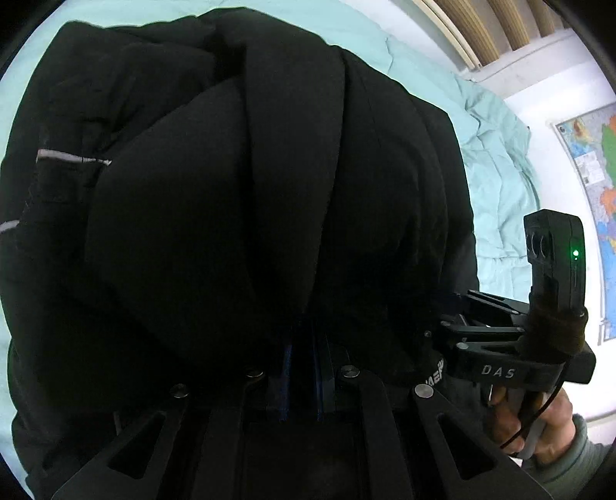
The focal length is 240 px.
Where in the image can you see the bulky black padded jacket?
(239,200)

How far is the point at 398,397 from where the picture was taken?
6.5 centimetres

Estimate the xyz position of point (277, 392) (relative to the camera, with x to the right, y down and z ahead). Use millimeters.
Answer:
(-9, 42, 68)

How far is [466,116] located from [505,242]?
0.41 metres

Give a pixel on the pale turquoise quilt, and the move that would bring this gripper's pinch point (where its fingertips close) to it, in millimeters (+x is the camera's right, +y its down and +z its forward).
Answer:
(496,184), offset (529, -248, 341)

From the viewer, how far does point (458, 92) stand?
20.52 inches

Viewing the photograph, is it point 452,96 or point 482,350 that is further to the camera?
point 452,96

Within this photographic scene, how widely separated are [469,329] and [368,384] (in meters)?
0.09

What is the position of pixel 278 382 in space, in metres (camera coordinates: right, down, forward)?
(-0.009, 0.041, 0.072)

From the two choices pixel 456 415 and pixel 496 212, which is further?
pixel 496 212

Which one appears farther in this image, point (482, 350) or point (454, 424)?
point (482, 350)

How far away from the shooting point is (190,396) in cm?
6.0

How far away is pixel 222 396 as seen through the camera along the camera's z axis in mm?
63

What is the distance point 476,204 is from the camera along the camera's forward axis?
1.406 ft

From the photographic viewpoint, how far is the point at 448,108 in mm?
469

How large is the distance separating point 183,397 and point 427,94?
68.8 centimetres

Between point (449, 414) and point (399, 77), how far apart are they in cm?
59.7

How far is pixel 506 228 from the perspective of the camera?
47.1 cm

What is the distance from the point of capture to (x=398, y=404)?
0.202 ft
